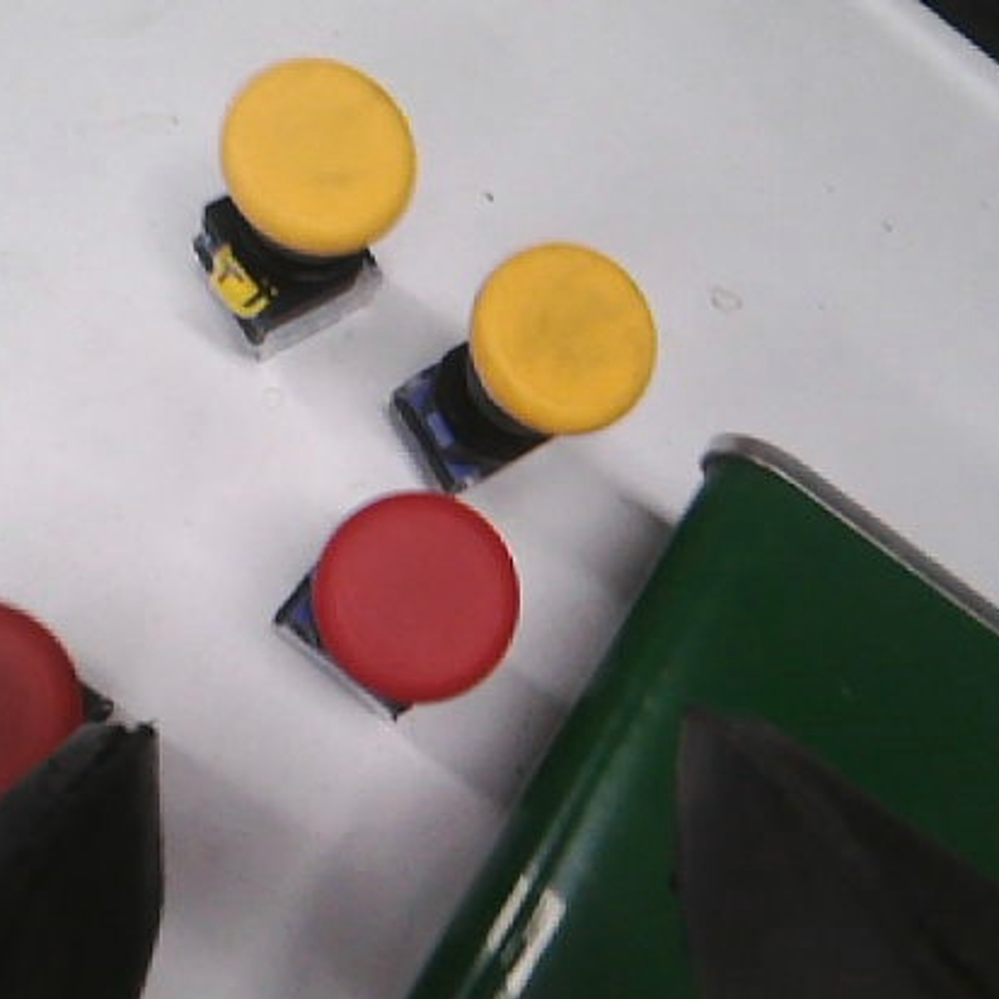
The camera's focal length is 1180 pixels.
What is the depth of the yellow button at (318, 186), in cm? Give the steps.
Real span ≈ 3.9 cm
Edge pixels: (318, 59), (318, 255)
Apparent span = 255 - 59 = 196 px
Depth = focal length × real span / apparent span = 1180 × 3.9 / 196 = 23.5 cm
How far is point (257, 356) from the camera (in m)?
0.286
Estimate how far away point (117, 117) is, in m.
0.294
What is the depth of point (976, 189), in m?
0.344
